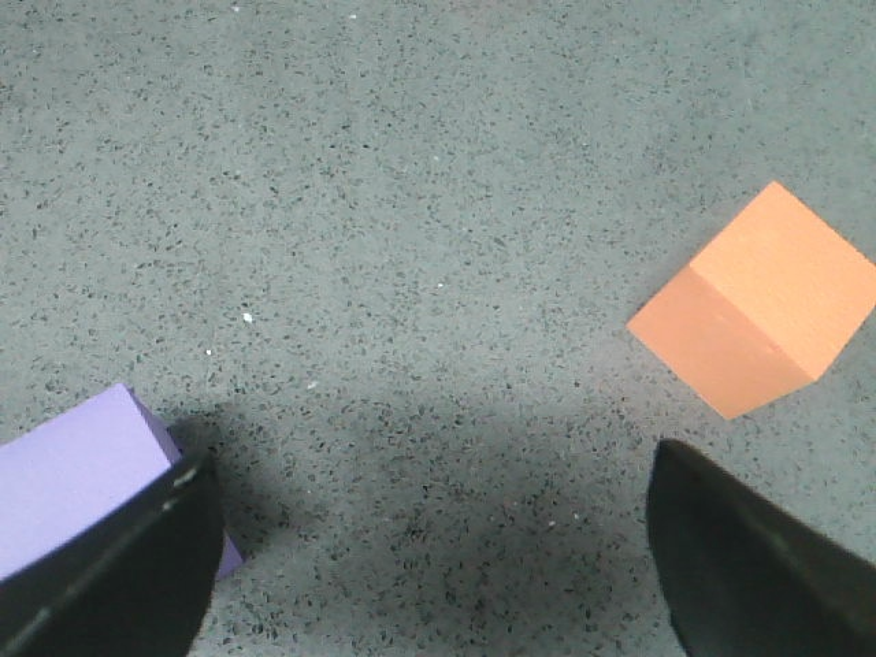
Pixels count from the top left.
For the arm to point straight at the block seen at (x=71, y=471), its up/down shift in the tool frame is 3.9 cm down.
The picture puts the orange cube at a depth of 24.7 cm.
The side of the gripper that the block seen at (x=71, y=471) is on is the left.
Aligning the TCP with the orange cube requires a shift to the right.
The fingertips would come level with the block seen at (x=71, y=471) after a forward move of 6.7 cm.
